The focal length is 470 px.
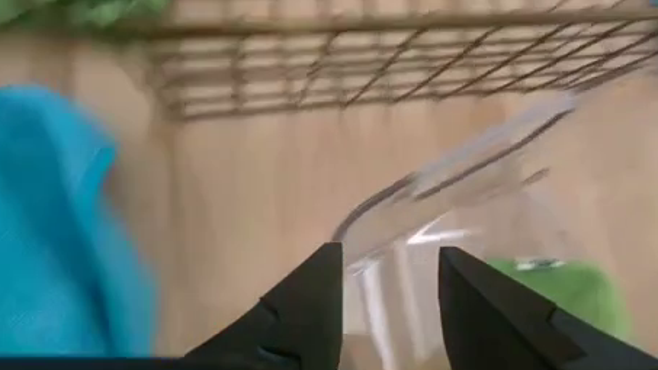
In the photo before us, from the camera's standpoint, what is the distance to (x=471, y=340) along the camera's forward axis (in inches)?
3.29

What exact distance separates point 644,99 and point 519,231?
0.132 meters

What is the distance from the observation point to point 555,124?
276 mm

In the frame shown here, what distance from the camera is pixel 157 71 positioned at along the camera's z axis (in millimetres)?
248

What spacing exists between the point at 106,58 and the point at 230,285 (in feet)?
0.438

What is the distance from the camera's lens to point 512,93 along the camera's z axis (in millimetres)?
278

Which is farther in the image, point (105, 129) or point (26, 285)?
point (105, 129)

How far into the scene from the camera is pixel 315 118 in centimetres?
25.5

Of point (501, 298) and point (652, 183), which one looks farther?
point (652, 183)

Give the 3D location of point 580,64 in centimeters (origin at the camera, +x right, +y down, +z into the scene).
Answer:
(16.0, -7.7, 29.0)

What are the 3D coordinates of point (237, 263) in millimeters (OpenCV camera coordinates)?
(-43, 37, 226)

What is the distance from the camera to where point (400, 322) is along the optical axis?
0.229 m

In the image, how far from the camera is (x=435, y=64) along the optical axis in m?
0.275

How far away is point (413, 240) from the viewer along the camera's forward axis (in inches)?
9.55

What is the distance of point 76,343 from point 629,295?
0.879 feet

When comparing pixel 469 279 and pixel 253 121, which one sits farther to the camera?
pixel 253 121

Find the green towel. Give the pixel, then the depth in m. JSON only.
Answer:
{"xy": [586, 293], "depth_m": 0.185}

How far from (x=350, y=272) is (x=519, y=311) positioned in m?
0.164
